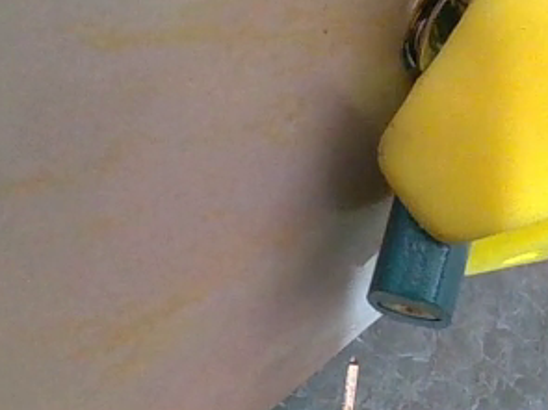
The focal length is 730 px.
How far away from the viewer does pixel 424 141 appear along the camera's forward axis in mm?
81

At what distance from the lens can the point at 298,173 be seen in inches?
3.38

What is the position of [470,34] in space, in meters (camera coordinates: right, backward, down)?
(0.021, -0.079, -0.018)

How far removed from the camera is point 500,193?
0.253 ft

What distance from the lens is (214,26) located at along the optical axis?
64 mm

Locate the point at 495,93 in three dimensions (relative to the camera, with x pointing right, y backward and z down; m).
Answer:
(0.023, -0.078, -0.012)

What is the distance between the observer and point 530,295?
0.304 meters

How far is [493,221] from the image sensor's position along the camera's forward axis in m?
0.079

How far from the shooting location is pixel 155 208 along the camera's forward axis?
6.9cm

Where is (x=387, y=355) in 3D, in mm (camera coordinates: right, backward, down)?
(39, -247, 52)

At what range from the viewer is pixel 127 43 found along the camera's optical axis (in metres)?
0.058

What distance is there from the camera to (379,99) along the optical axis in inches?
3.71
